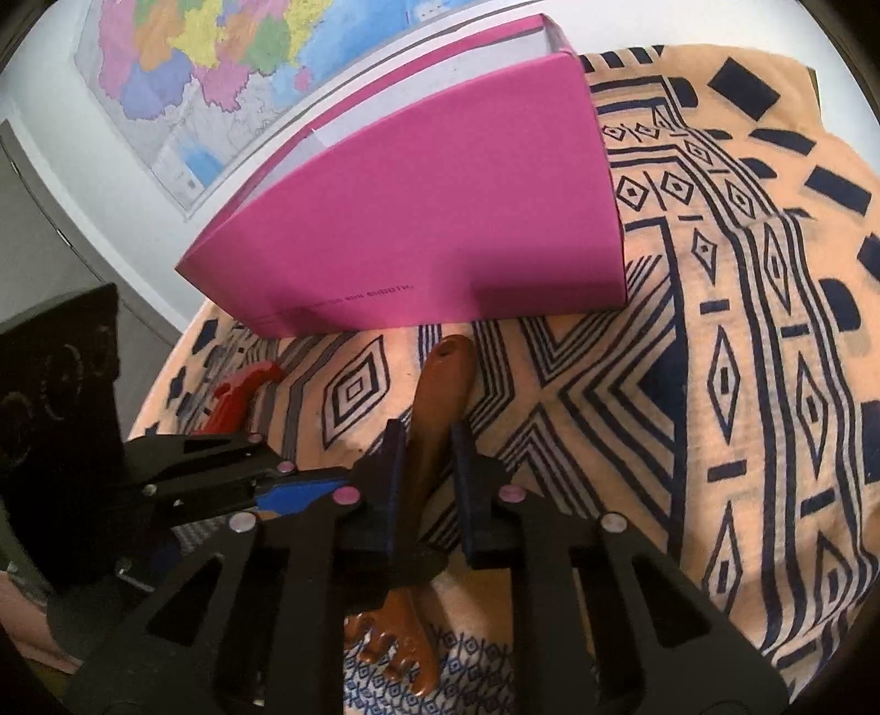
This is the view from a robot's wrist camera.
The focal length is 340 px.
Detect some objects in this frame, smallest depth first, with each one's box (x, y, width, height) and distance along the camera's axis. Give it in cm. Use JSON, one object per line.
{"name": "pink cardboard box", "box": [178, 15, 448, 322], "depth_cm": 10.0}
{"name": "brown wooden back scratcher", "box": [345, 335, 132, 361], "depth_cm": 13.6}

